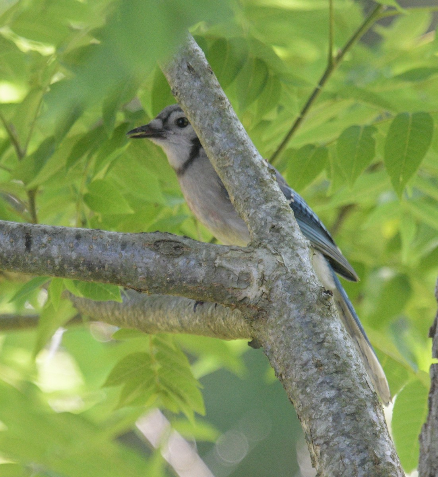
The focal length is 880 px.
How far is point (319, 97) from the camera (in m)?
0.609
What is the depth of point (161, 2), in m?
0.340
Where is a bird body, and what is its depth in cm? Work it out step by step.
Position in the image: (237, 233)
Endpoints: (152, 121), (390, 395)
Apparent size = sqrt((390 - 152)**2 + (395 - 121)**2) = 363 px
Physical size ~ 27.9 cm
Depth = focal length * physical size / apparent size = 880 * 27.9 / 363 = 67.6 cm
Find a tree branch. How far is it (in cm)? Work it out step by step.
Position in the image: (168, 315)
Endpoints: (73, 304), (251, 327)
Apparent size = sqrt((251 - 73)**2 + (327 - 304)**2) = 179 px
Physical size ~ 11.1 cm
Depth = focal length * physical size / apparent size = 880 * 11.1 / 179 = 54.6 cm
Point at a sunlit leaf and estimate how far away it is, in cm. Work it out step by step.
Position in the image: (409, 421)
Endpoints: (405, 469), (413, 381)
Apparent size = sqrt((413 - 405)**2 + (469 - 381)**2) = 88 px
Physical size ~ 5.4 cm
Depth = focal length * physical size / apparent size = 880 * 5.4 / 88 = 54.0 cm
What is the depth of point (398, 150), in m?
0.550
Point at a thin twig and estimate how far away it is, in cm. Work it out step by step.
Position in the image: (326, 76)
Endpoints: (269, 160), (378, 4)
Apparent size = sqrt((378 - 269)**2 + (160 - 4)**2) = 190 px
Physical size ~ 12.9 cm
Depth = focal length * physical size / apparent size = 880 * 12.9 / 190 = 59.7 cm
